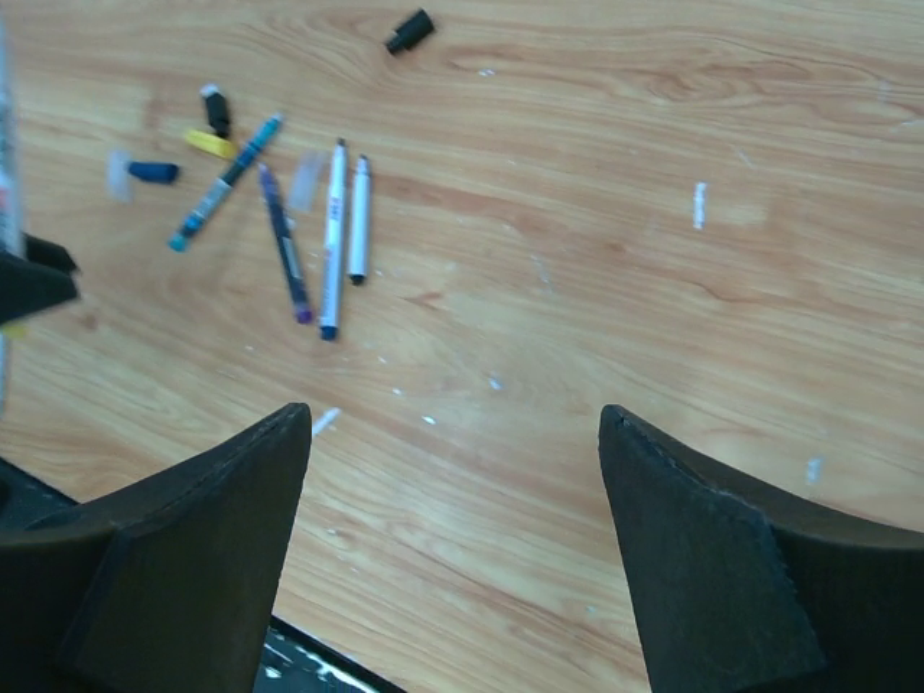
<question>Looking down from my wrist, is the yellow cap at 210,143 off to my left? Write 1 for yes and 0 for no.</question>
<answer>1</answer>
<question>In the direction the gripper is pointing, how far off is the yellow cap at 210,143? Reply in plain English.</question>
<answer>Looks like 281 millimetres.</answer>
<question>Which way must you shift to be aligned with the white pen at 357,267: left or right? Reply in plain English.</question>
<answer>For the white pen at 357,267, it's left.</answer>
